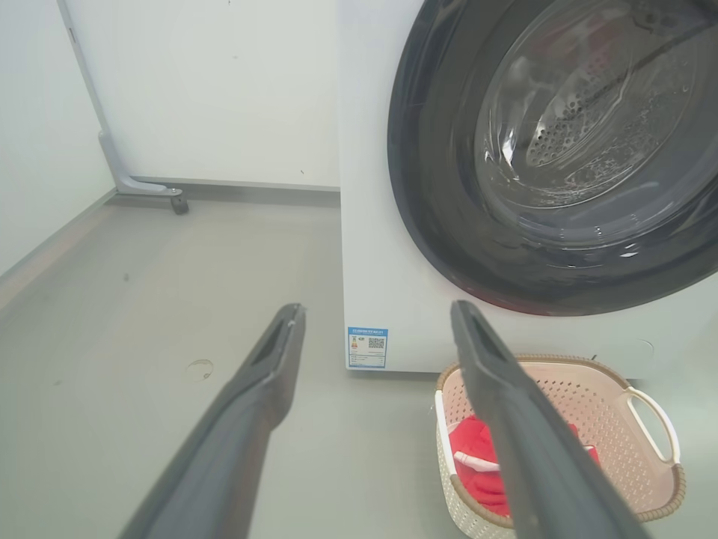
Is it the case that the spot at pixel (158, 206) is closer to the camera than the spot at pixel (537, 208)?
No
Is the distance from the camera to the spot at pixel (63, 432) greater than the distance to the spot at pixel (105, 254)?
No
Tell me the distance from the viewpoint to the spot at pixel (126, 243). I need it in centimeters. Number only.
112.8
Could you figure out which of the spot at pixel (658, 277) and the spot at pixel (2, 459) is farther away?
spot at pixel (2, 459)
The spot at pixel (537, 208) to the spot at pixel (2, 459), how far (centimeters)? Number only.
92.6
